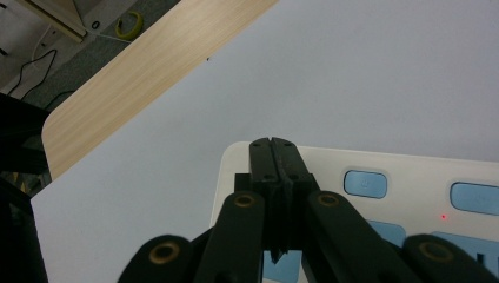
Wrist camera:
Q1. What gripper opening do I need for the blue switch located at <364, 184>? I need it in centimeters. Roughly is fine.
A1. approx. 1 centimeter

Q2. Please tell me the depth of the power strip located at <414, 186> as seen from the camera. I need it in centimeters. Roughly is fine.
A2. approx. 11 centimeters

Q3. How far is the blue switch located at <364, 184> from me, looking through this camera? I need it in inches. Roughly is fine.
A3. approx. 5 inches

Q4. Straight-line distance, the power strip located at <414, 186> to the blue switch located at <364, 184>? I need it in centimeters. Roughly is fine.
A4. approx. 2 centimeters

